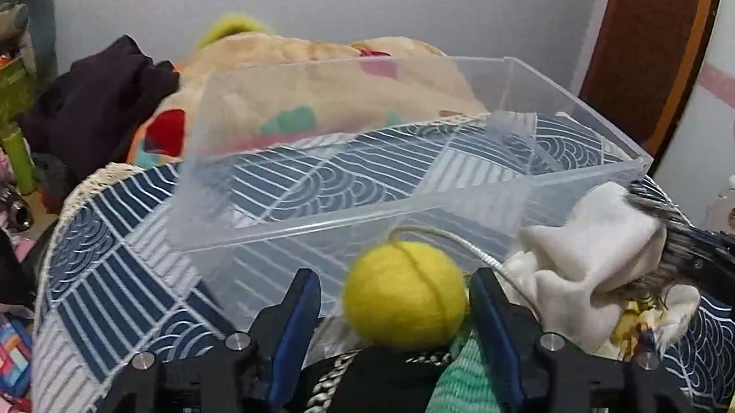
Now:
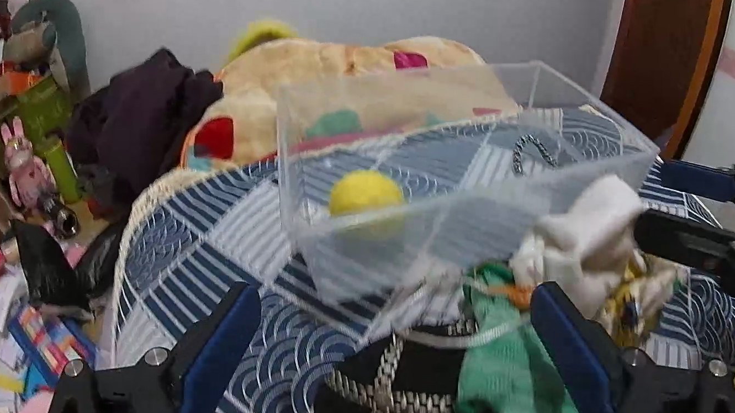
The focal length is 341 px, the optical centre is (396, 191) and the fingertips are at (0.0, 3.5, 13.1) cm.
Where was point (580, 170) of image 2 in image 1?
[556, 179]
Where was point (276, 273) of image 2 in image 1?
[189, 288]
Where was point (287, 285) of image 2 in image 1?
[200, 302]
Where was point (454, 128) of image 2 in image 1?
[413, 129]
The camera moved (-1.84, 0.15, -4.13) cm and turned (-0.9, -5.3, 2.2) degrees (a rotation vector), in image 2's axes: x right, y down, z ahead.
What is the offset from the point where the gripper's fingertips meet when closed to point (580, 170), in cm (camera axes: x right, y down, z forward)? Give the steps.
Same point in image 1: (556, 179)
Lens distortion: too large to triangulate
Depth ~ 18.0 cm
Right of the camera ~ 10.9 cm
Down from the camera ~ -1.2 cm
Offset = (right, down, depth) - fingertips = (10.9, -1.2, 18.0) - (0.0, 3.5, 13.1) = (10.9, -4.7, 4.9) cm
Would closing now pinch that exact spot? no
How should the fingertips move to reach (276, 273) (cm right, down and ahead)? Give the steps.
Same point in image 1: (189, 288)
Lens distortion: too large to triangulate
Depth ~ 21.0 cm
Right of the camera ~ -7.9 cm
Down from the camera ~ 5.4 cm
Offset = (right, down, depth) - fingertips = (-7.9, 5.4, 21.0) - (0.0, 3.5, 13.1) = (-7.9, 1.9, 7.9) cm
Would closing now pinch that exact spot? no
